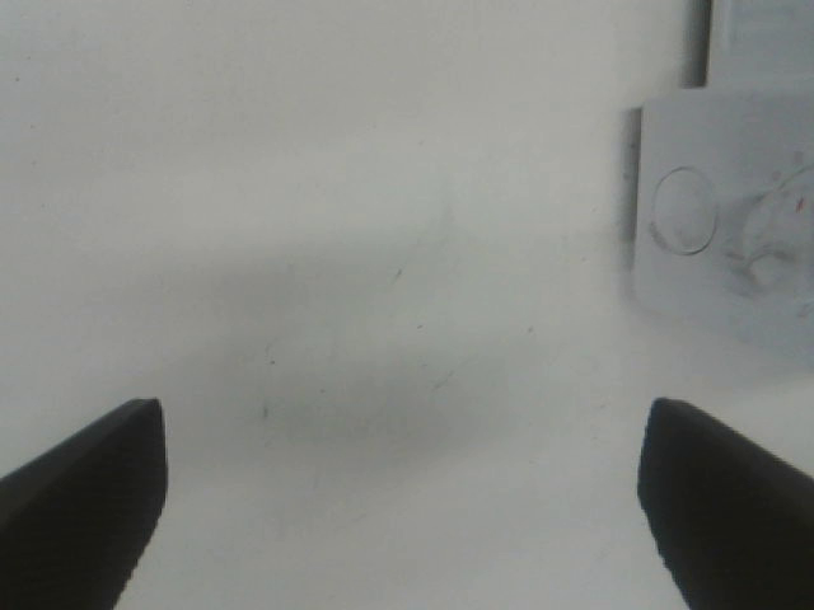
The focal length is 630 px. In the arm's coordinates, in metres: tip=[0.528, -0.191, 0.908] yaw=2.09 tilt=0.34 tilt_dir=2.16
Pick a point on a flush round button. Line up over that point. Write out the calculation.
Flush round button: at (684, 210)
Where the gripper would land: (272, 237)
Error right in the picture: about 0.168 m
Error up in the picture: about 0.009 m
Picture right, in the arm's axes = (cos(yaw), sin(yaw)) = (cos(2.09), sin(2.09)) = (-0.496, 0.868)
Picture up, in the arm's axes = (-sin(yaw), cos(yaw)) = (-0.868, -0.496)
Move = error right * picture right + error up * picture up = 0.168 * (-0.496, 0.868) + 0.009 * (-0.868, -0.496) = (-0.091, 0.141) m
Target = tip + move = (0.528, -0.191) + (-0.091, 0.141) = (0.437, -0.050) m
Distance to move = sqrt((-0.091)^2 + 0.141^2) = 0.168 m
Lined up before moving (within 0.02 m)? 0.168 >= 0.02, so no
